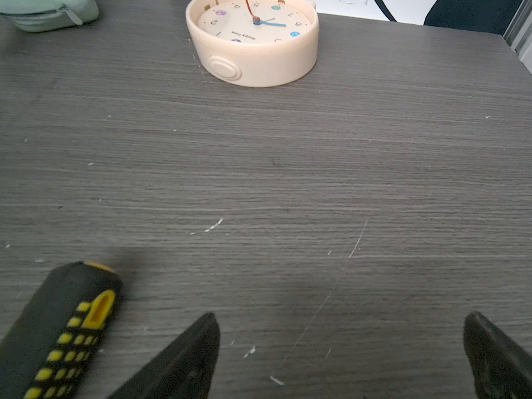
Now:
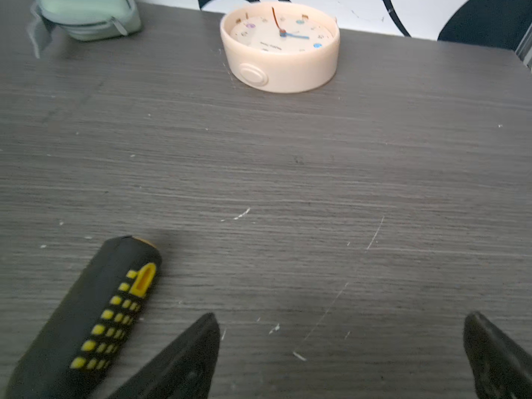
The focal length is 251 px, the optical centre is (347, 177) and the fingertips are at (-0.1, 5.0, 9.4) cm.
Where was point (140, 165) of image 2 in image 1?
[99, 174]
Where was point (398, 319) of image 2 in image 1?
[381, 332]
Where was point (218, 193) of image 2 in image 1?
[187, 202]
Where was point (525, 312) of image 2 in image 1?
[511, 316]
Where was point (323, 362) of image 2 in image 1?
[302, 385]
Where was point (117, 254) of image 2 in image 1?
[66, 285]
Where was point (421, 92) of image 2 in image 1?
[406, 82]
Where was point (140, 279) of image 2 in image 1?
[95, 310]
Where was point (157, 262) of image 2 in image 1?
[116, 288]
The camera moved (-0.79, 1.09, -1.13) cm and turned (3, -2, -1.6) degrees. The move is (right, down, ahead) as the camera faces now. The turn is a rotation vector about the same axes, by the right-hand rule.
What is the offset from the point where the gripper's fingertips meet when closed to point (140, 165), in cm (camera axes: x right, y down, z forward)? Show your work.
In image 1: (99, 174)
Lens distortion: small
Corrected for the turn = (99, 174) rotated by (-3, 2, 1.6) degrees = (116, 180)
Shift in x = 116 - 140 = -24 px
Pixels from centre = 116 - 347 = -231 px
Depth = (focal length * move right - pixels from centre * move ahead) / shift = (251 * (-0.79) - (-231) * (-1.13)) / (-24) = (-198.29 - 261.03) / (-24) = -459.32 / (-24) = 19.1 cm
Right of the camera = (x - centre x) * depth / focal length = (140 - 347) * 19.1 / 251 = -15.8 cm
Down from the camera = (y - centre y) * depth / focal length = (165 - 177) * 19.1 / 251 = -0.9 cm
From the fingertips = (right, down, depth) - fingertips = (-15.8, -0.9, 19.1) - (-0.1, 5.0, 9.4) = (-15.7, -5.9, 9.7) cm
If I closed now, would that point be between the fingertips? no
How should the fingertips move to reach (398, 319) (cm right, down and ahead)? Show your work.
In image 1: (381, 332)
Lens distortion: small
Corrected for the turn = (381, 332) rotated by (-3, 2, 1.6) degrees = (387, 353)
Shift in y = 353 - 319 = 34 px
Pixels from centre = 353 - 177 = 176 px
Depth = (focal length * move down - pixels from centre * move ahead) / shift = (251 * 1.09 - 176 * (-1.13)) / 34 = (273.59 - (-198.88)) / 34 = 472.47 / 34 = 13.9 cm
Right of the camera ~ 2.8 cm
Down from the camera ~ 7.4 cm
From the fingertips = (right, down, depth) - fingertips = (2.8, 7.4, 13.9) - (-0.1, 5.0, 9.4) = (2.9, 2.4, 4.5) cm
If I closed now, would that point be between the fingertips? no
